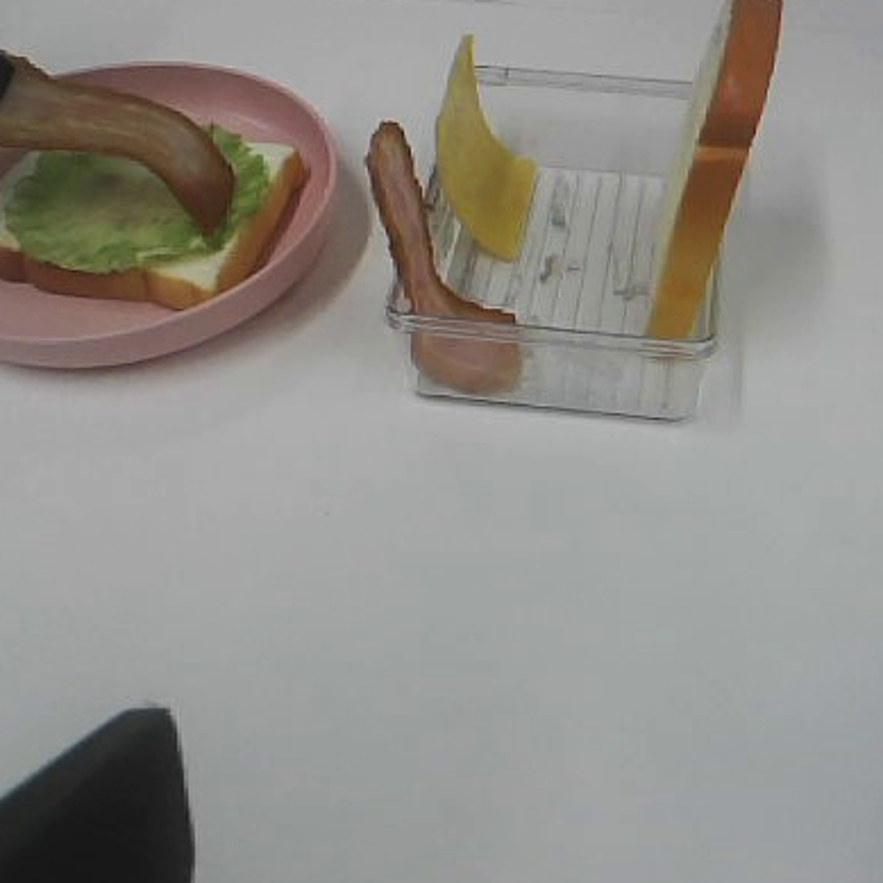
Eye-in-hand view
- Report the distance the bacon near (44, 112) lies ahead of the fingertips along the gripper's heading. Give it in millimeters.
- 393 millimeters more.
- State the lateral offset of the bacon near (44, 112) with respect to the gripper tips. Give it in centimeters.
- I'd say 20.5 centimeters to the left.
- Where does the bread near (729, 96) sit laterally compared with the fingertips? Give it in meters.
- My estimate is 0.066 meters to the right.
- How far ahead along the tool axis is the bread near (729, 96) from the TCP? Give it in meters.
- That'd be 0.334 meters.
